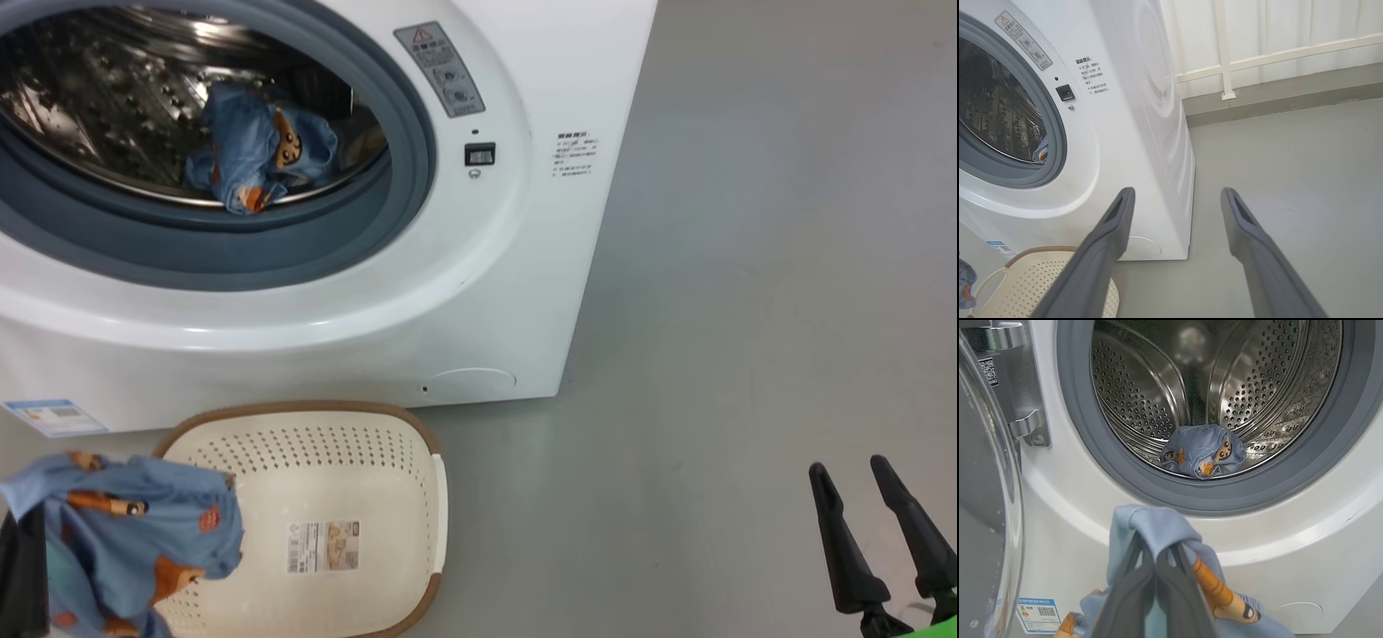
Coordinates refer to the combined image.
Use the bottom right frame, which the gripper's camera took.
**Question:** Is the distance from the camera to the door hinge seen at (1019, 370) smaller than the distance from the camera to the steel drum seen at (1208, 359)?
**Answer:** Yes.

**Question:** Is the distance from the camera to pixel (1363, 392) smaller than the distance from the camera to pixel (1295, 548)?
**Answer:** Yes.

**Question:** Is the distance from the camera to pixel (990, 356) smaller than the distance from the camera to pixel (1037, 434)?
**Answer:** Yes.

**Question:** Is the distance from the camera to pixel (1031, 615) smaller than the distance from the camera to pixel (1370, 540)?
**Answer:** No.

